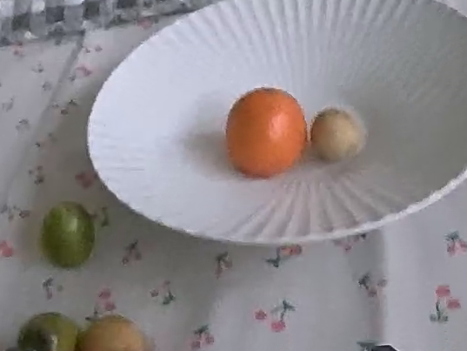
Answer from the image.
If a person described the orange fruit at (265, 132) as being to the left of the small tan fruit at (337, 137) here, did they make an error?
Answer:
no
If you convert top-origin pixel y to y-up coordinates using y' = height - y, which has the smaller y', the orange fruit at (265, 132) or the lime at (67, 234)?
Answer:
the lime
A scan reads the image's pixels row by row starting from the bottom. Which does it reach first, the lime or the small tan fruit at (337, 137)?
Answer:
the lime
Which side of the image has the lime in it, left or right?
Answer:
left
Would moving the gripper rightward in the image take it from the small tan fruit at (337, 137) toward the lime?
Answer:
no
